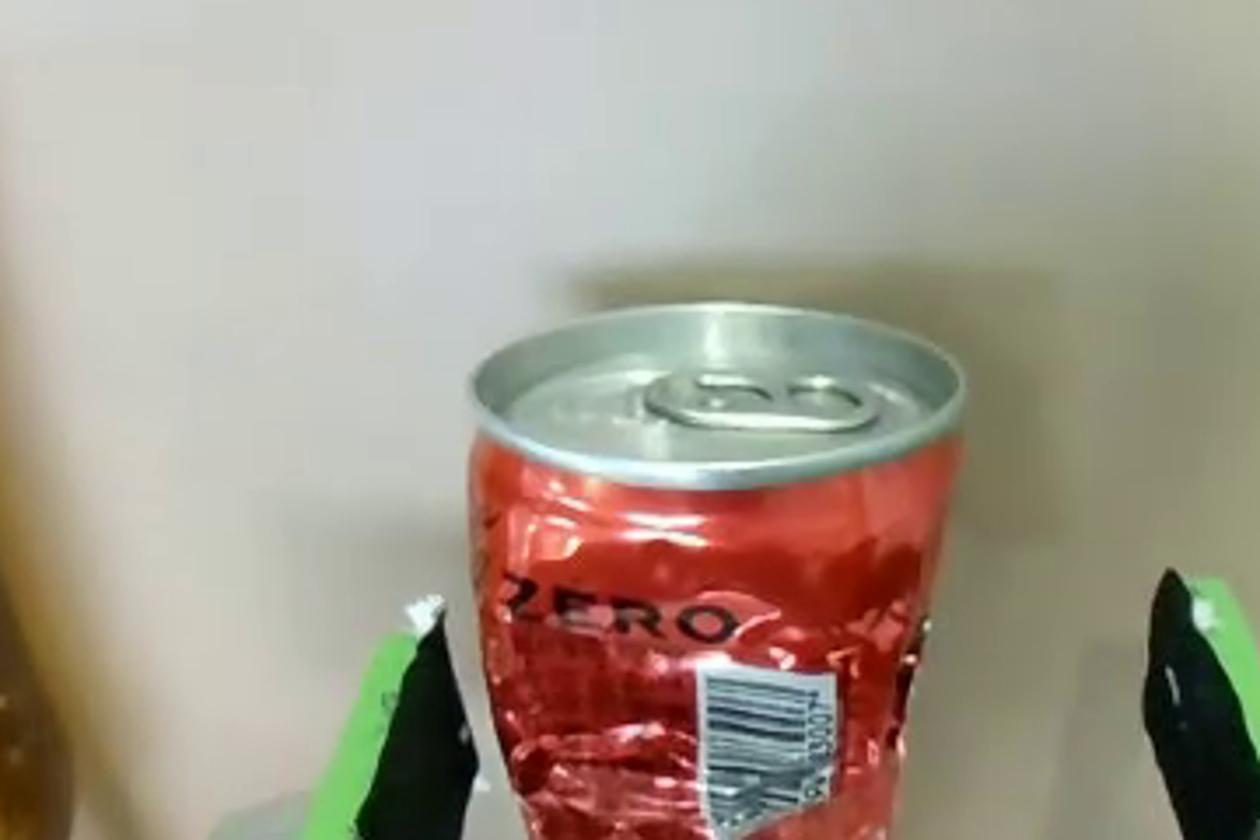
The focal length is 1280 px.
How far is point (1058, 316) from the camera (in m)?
0.151
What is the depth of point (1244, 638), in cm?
12.2
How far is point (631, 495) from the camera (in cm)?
11.5
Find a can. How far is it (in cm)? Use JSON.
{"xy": [708, 481], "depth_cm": 11.4}
